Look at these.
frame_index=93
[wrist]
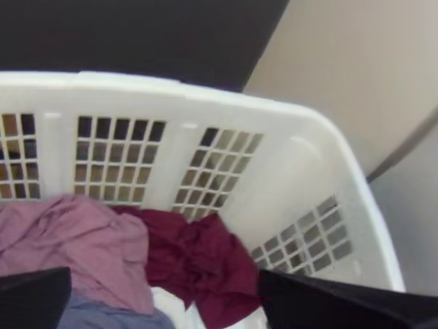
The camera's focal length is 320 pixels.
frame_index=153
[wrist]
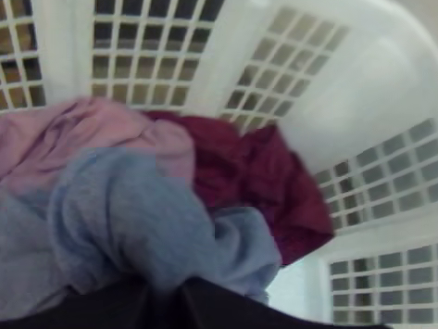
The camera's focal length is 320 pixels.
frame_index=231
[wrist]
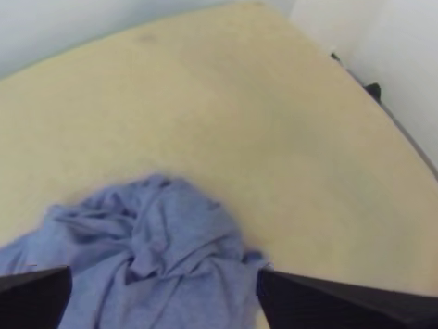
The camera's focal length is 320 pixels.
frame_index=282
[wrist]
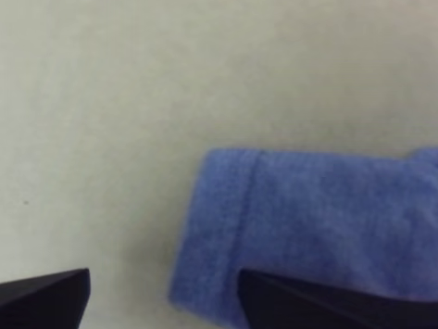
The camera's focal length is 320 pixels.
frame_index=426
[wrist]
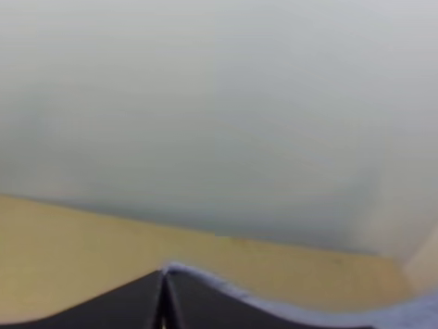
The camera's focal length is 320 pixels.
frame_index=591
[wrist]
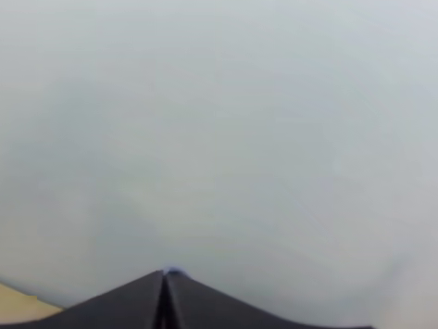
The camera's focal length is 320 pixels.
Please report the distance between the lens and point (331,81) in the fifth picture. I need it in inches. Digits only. 24
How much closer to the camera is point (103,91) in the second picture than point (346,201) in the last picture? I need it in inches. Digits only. 5
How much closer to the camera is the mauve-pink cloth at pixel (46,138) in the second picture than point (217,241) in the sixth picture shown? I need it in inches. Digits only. 6
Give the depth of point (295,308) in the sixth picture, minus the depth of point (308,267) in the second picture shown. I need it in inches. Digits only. 5
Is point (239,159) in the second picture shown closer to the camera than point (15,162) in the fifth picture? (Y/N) Y.
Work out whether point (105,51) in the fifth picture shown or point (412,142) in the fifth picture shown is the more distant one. point (412,142) in the fifth picture shown
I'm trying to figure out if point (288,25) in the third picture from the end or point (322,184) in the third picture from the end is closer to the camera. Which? point (322,184) in the third picture from the end
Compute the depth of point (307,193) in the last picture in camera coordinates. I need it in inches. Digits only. 17
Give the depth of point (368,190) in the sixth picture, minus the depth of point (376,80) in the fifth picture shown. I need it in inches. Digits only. -8
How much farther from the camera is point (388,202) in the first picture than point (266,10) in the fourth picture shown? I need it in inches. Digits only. 16
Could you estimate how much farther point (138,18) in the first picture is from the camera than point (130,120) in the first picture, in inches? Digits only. 16
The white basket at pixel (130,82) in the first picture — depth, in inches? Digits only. 13
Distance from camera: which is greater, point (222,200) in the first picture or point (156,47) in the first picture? point (156,47) in the first picture
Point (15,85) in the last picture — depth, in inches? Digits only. 12
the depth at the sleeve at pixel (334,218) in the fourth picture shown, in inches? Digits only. 5
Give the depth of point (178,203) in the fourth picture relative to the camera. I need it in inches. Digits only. 5
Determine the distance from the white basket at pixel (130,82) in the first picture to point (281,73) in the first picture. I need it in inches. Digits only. 26
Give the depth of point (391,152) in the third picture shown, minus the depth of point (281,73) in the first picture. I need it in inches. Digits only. -16
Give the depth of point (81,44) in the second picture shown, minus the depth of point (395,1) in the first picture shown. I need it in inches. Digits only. -11
